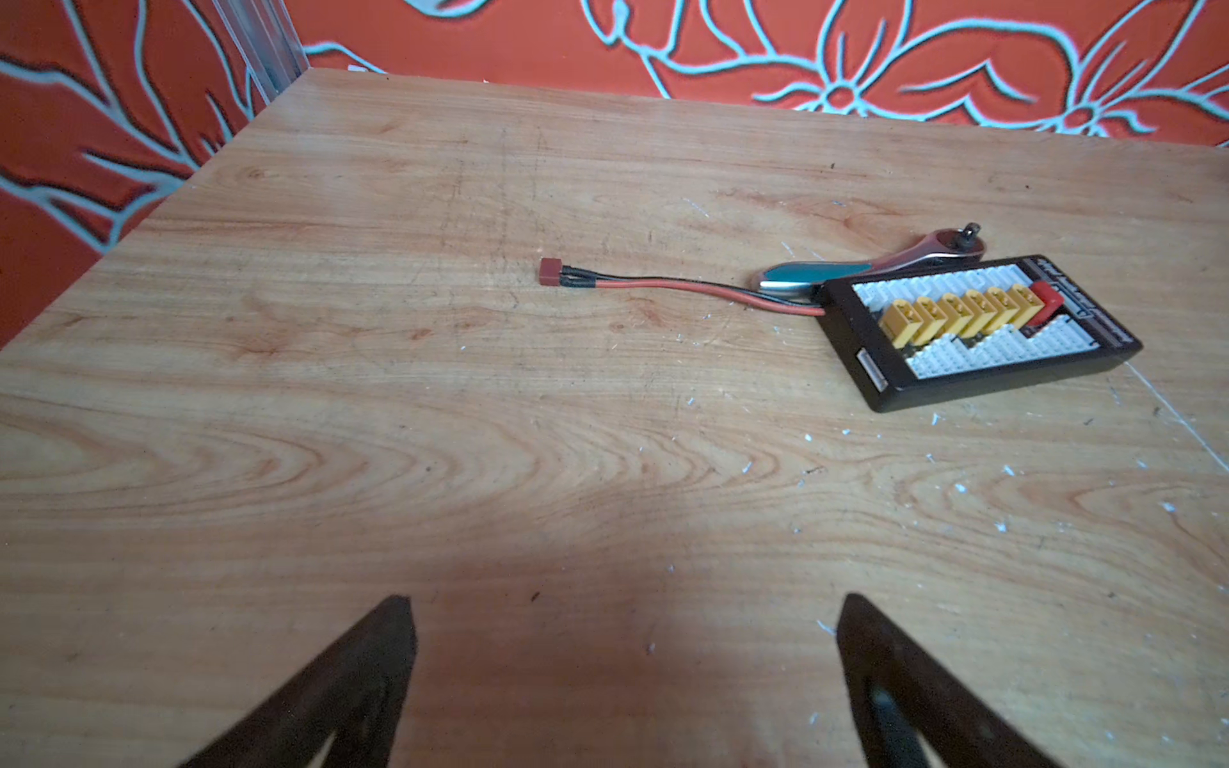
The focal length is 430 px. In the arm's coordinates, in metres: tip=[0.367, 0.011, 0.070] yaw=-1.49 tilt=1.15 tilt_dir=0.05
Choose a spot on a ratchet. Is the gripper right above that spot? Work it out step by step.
Ratchet: pixel (865, 264)
Spot straight below the gripper: (612, 656)
Error right in the image: about 0.145 m
Error up in the image: about 0.182 m
Image right, in the arm's axes = (cos(yaw), sin(yaw)) = (cos(-1.49), sin(-1.49)) = (0.081, -0.997)
Image up, in the arm's axes = (-sin(yaw), cos(yaw)) = (0.997, 0.081)
Move = error right * image right + error up * image up = 0.145 * (0.081, -0.997) + 0.182 * (0.997, 0.081) = (0.193, -0.130) m
New position = tip + move = (0.367, 0.011) + (0.193, -0.130) = (0.560, -0.119) m
Length of the move = sqrt(0.193^2 + (-0.130)^2) = 0.233 m
Lined up (within 0.02 m)? 0.233 >= 0.02, so no
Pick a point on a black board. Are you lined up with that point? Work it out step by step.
Black board: pixel (977, 328)
Spot straight below the gripper: (612, 656)
Error right in the image: about 0.175 m
Error up in the image: about 0.125 m
Image right, in the arm's axes = (cos(yaw), sin(yaw)) = (cos(-1.49), sin(-1.49)) = (0.081, -0.997)
Image up, in the arm's axes = (-sin(yaw), cos(yaw)) = (0.997, 0.081)
Move = error right * image right + error up * image up = 0.175 * (0.081, -0.997) + 0.125 * (0.997, 0.081) = (0.139, -0.164) m
New position = tip + move = (0.367, 0.011) + (0.139, -0.164) = (0.506, -0.153) m
Length of the move = sqrt(0.139^2 + (-0.164)^2) = 0.215 m
Lined up (within 0.02 m)? 0.215 >= 0.02, so no
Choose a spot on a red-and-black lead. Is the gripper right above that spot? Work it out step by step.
Red-and-black lead: pixel (664, 286)
Spot straight below the gripper: (612, 656)
Error right in the image: about 0.026 m
Error up in the image: about 0.165 m
Image right, in the arm's axes = (cos(yaw), sin(yaw)) = (cos(-1.49), sin(-1.49)) = (0.081, -0.997)
Image up, in the arm's axes = (-sin(yaw), cos(yaw)) = (0.997, 0.081)
Move = error right * image right + error up * image up = 0.026 * (0.081, -0.997) + 0.165 * (0.997, 0.081) = (0.167, -0.013) m
New position = tip + move = (0.367, 0.011) + (0.167, -0.013) = (0.534, -0.002) m
Length of the move = sqrt(0.167^2 + (-0.013)^2) = 0.168 m
Lined up (within 0.02 m)? 0.168 >= 0.02, so no
